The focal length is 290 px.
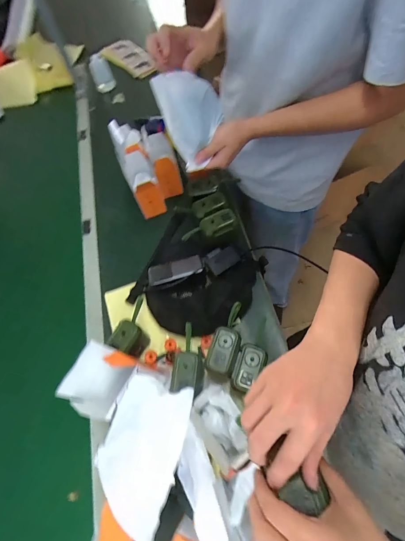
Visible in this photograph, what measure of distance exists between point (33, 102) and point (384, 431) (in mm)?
1382

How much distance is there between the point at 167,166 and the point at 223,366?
49.7cm

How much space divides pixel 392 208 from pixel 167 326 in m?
0.51

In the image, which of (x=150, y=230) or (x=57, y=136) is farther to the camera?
(x=57, y=136)

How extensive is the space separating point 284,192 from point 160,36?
16.26 inches

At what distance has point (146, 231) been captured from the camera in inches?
31.68

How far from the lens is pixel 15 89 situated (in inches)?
41.65

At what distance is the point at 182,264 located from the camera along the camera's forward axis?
0.69 meters

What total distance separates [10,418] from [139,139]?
2.605 ft

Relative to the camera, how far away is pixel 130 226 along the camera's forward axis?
0.80m

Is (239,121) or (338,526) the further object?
(239,121)

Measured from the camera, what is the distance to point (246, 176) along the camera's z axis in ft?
2.35

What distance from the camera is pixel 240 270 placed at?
72.0cm

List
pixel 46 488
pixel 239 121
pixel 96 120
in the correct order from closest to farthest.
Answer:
pixel 239 121
pixel 46 488
pixel 96 120

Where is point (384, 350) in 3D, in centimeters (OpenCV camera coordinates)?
(16.0, 7.0, 25.3)

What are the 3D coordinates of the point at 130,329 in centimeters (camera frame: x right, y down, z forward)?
(-14.8, 12.0, 61.0)

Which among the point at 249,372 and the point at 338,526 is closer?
the point at 338,526

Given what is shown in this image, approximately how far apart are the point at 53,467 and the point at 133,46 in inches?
58.03

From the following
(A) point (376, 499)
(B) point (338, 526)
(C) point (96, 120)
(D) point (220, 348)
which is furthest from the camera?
(C) point (96, 120)

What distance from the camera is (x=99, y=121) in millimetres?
1083

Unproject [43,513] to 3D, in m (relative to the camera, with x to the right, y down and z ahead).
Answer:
(-0.370, 0.564, 0.723)

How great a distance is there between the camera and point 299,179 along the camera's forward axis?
2.170ft

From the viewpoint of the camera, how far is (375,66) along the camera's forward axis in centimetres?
38.5
